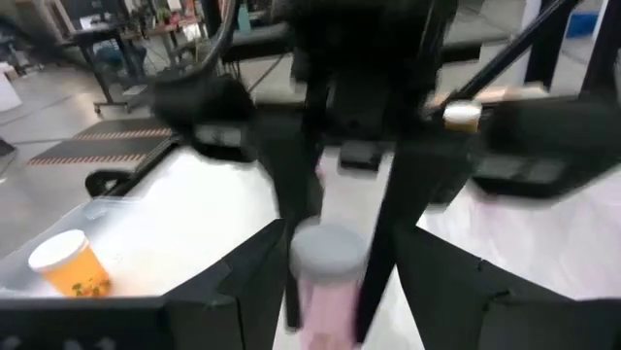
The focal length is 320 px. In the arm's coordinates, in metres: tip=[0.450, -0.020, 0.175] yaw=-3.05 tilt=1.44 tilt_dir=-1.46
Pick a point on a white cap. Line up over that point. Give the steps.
White cap: pixel (59, 249)
Going straight down, the gripper lands at: (342, 238)
Gap right in the image ~ -0.262 m
Gap up in the image ~ 0.140 m (as if seen from straight overhead; perspective puts the point's pixel below the landing spot)
Image right, in the arm's axes = (cos(yaw), sin(yaw)) = (cos(-3.05), sin(-3.05)) = (-0.996, -0.091)
Image up, in the arm's axes = (-sin(yaw), cos(yaw)) = (0.091, -0.996)
Move = gap right * image right + gap up * image up = -0.262 * (-0.996, -0.091) + 0.140 * (0.091, -0.996) = (0.274, -0.116) m
Goal = tip + move = (0.450, -0.020) + (0.274, -0.116) = (0.724, -0.136) m
Distance to move = sqrt(0.274**2 + (-0.116)**2) = 0.298 m
Lined up before the move (within 0.02 m)? 0.298 >= 0.02, so no
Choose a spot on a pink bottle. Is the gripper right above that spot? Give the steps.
Pink bottle: pixel (328, 247)
Going straight down, the gripper lands at: (342, 238)
Gap right in the image ~ -0.005 m
Gap up in the image ~ -0.004 m
Image right, in the arm's axes = (cos(yaw), sin(yaw)) = (cos(-3.05), sin(-3.05)) = (-0.996, -0.091)
Image up, in the arm's axes = (-sin(yaw), cos(yaw)) = (0.091, -0.996)
Move = gap right * image right + gap up * image up = -0.005 * (-0.996, -0.091) + (-0.004) * (0.091, -0.996) = (0.005, 0.004) m
Goal = tip + move = (0.450, -0.020) + (0.005, 0.004) = (0.455, -0.016) m
Distance to move = sqrt(0.005**2 + 0.004**2) = 0.006 m
Lined up (within 0.02 m)? 0.006 < 0.02, so yes
